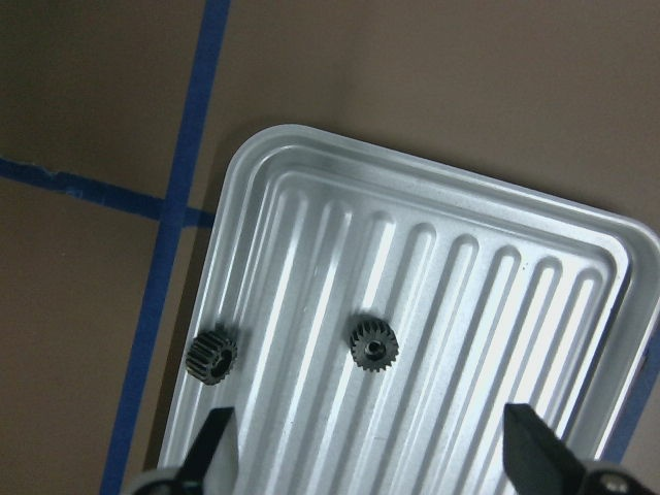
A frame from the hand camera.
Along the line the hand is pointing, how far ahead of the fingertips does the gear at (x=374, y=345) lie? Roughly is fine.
6 centimetres
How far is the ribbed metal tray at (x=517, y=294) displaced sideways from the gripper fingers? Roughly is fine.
Right: 7 centimetres
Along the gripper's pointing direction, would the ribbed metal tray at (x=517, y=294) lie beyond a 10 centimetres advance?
No
